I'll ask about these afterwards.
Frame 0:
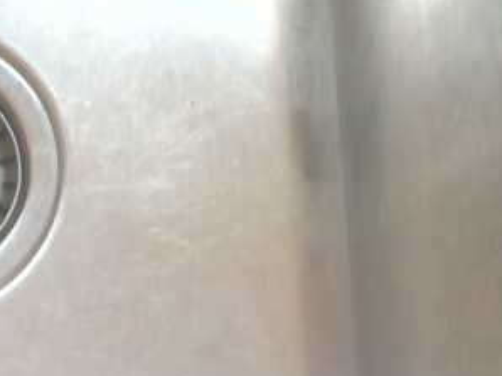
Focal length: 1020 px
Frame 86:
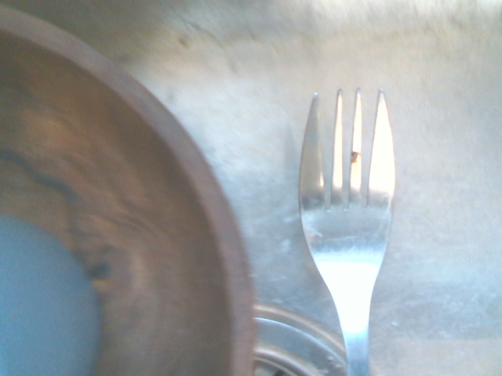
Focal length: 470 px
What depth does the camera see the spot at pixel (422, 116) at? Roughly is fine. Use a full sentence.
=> Relative to the camera, the spot at pixel (422, 116) sits at a depth of 18 cm.
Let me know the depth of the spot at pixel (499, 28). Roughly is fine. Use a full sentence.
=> The spot at pixel (499, 28) is at a depth of 18 cm.
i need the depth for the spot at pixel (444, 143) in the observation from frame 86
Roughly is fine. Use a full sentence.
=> The spot at pixel (444, 143) in the observation from frame 86 sits 18 cm from the camera.
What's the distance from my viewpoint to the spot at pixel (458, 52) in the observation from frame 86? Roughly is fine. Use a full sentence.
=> The estimated depth of the spot at pixel (458, 52) in the observation from frame 86 from the camera is 18 cm.
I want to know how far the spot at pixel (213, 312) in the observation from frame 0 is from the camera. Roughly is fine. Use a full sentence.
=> The photo places the spot at pixel (213, 312) in the observation from frame 0 at a depth of 39 cm.
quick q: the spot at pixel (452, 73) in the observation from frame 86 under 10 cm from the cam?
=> No
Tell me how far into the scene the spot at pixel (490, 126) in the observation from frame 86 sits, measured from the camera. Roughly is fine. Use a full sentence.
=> The spot at pixel (490, 126) in the observation from frame 86 is at a depth of 18 cm.
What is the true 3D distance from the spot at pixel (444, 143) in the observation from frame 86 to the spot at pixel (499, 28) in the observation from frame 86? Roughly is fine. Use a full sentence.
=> The Euclidean distance from the spot at pixel (444, 143) in the observation from frame 86 to the spot at pixel (499, 28) in the observation from frame 86 measures 5 cm.
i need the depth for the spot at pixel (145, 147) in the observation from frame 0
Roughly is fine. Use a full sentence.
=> In camera coordinates, the spot at pixel (145, 147) in the observation from frame 0 has a depth of 39 cm.
